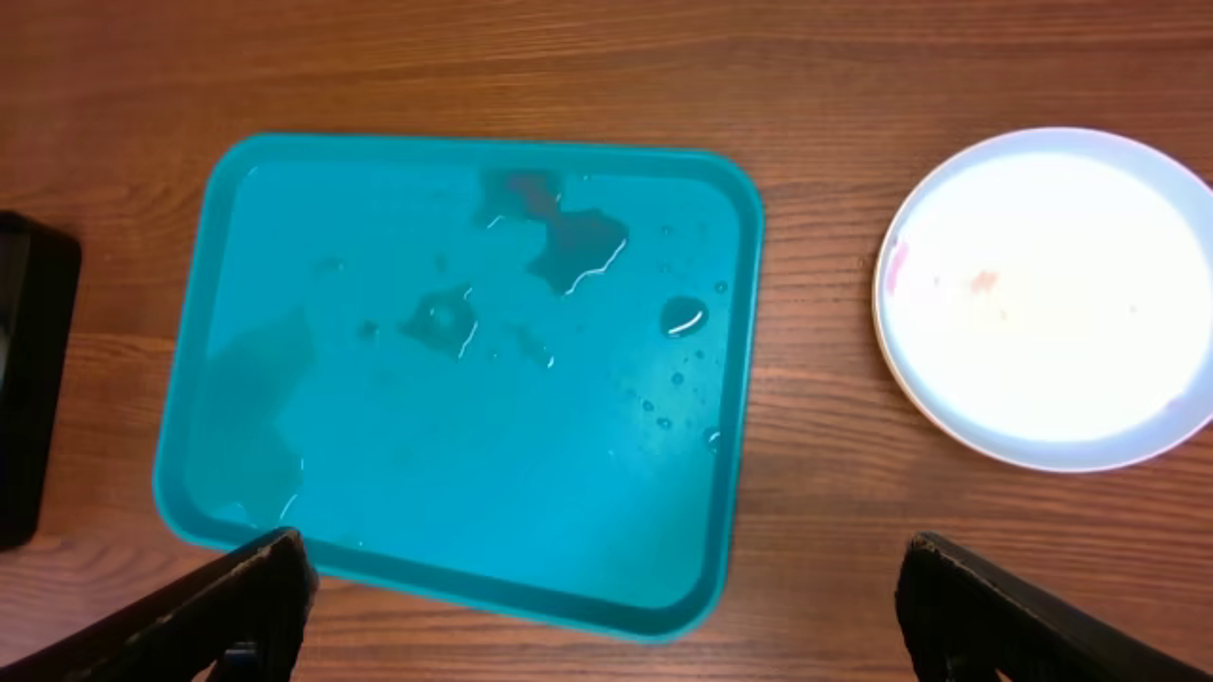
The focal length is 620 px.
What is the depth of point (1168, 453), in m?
0.33
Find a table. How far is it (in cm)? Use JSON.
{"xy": [815, 76], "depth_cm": 39.4}
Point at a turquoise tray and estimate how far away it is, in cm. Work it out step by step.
Location: (455, 410)
Edges: (432, 595), (486, 141)
Apparent size = sqrt((486 - 432)**2 + (595 - 141)**2) = 457 px
Physical size ~ 30.7 cm
Distance = focal length * physical size / apparent size = 620 * 30.7 / 457 = 41.6 cm
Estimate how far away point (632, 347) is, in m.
0.40
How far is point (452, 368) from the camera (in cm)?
42.2
